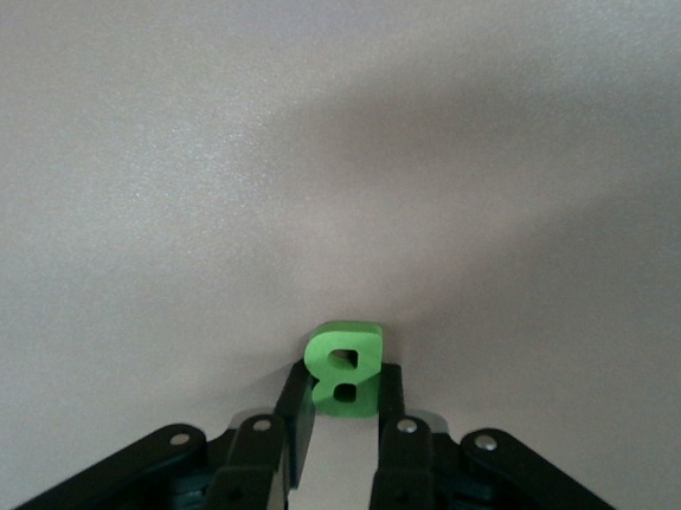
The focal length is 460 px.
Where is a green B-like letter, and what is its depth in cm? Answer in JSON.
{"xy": [342, 353], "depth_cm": 15.5}
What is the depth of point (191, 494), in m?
0.11
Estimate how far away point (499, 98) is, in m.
0.14
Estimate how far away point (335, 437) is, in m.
0.16
